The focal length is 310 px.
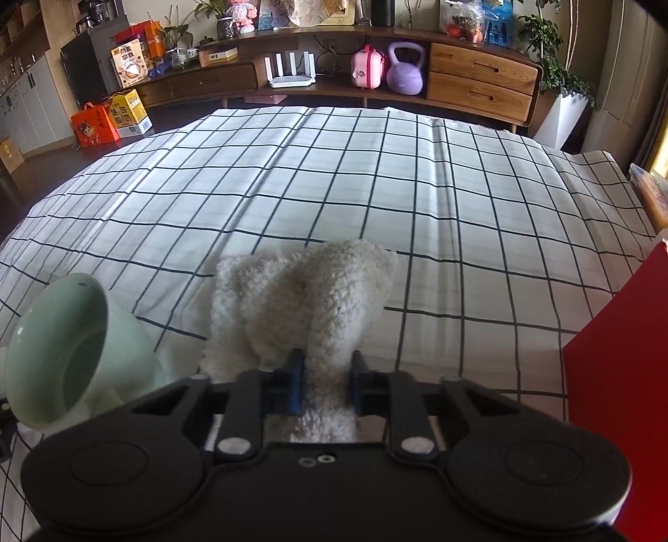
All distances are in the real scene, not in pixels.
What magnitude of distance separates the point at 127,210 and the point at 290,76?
152.1 cm

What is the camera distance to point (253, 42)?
1.23 metres

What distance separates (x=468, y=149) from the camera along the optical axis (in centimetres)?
31.0

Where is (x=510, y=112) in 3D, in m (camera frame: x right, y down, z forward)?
(0.837, -0.792, 1.089)

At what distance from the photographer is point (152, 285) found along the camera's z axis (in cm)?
21.3

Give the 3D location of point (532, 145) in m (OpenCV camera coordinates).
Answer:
(0.275, -0.187, 0.322)

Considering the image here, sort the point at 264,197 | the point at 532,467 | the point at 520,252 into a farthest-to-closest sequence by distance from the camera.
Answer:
the point at 264,197
the point at 520,252
the point at 532,467

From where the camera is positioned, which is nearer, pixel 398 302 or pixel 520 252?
pixel 398 302

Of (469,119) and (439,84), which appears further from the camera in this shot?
(469,119)

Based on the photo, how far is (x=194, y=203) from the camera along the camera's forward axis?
0.884ft

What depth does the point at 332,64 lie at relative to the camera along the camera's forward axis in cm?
140.8

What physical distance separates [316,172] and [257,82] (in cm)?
143.6

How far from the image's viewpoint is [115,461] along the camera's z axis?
4.3 centimetres

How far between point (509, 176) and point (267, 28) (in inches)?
66.70

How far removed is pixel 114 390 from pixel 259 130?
0.35m

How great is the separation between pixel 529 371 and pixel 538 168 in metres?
0.26

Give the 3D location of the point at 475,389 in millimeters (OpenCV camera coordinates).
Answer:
(42, 30, 79)

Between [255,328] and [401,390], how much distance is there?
0.10 meters

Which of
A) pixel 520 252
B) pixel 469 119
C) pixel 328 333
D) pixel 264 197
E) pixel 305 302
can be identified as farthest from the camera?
pixel 469 119

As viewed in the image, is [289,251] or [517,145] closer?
[289,251]

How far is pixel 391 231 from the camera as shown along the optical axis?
23.2 centimetres

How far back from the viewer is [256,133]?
1.142 ft

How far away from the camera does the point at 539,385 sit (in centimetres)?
15.0
